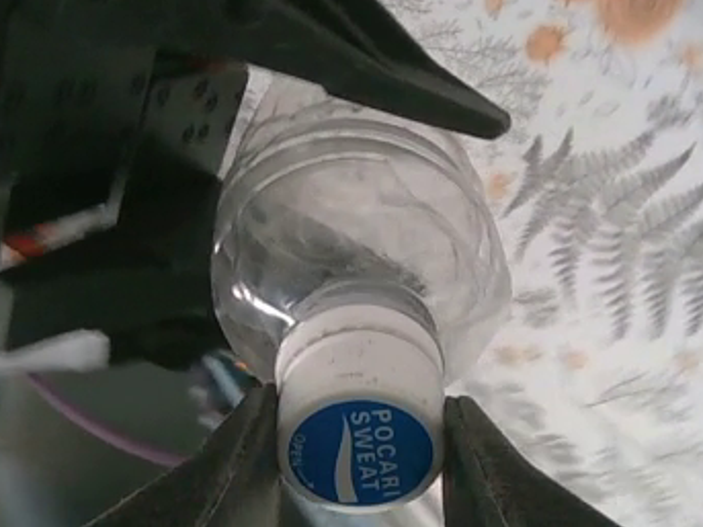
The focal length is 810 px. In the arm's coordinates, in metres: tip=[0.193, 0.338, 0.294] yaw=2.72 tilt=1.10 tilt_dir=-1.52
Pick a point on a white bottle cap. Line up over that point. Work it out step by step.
White bottle cap: at (359, 368)
Where the gripper would land: (365, 405)
Gap right in the picture ≈ 0.003 m
Gap up in the picture ≈ 0.007 m
Picture right, in the arm's axes = (cos(yaw), sin(yaw)) = (cos(2.72), sin(2.72)) = (-0.912, 0.409)
Picture up, in the arm's axes = (-sin(yaw), cos(yaw)) = (-0.409, -0.912)
Move = gap right * picture right + gap up * picture up = 0.003 * (-0.912, 0.409) + 0.007 * (-0.409, -0.912) = (-0.006, -0.005) m
Target = tip + move = (0.193, 0.338) + (-0.006, -0.005) = (0.187, 0.333) m
Length of the move = sqrt((-0.006)^2 + (-0.005)^2) = 0.008 m
Lined up to begin with (within 0.02 m)? 0.008 < 0.02, so yes
